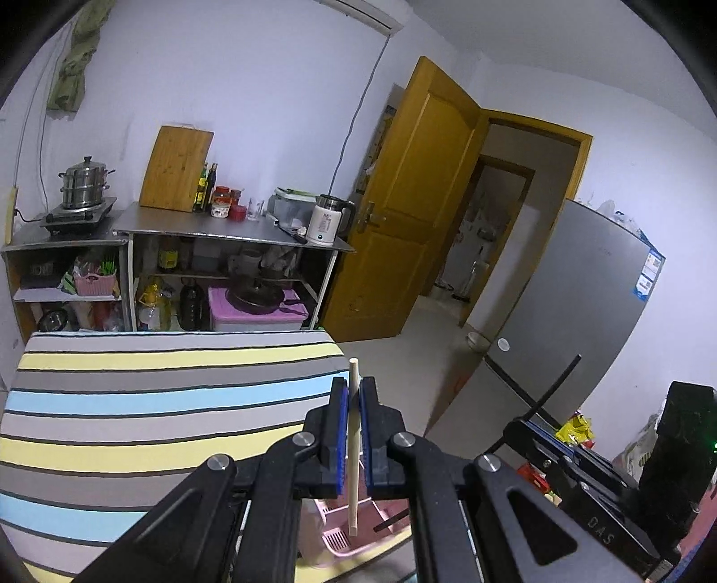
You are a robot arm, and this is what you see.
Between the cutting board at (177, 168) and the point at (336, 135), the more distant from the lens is the point at (336, 135).
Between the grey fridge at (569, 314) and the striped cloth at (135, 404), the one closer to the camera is the striped cloth.
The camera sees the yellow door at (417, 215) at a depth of 1.69 metres.
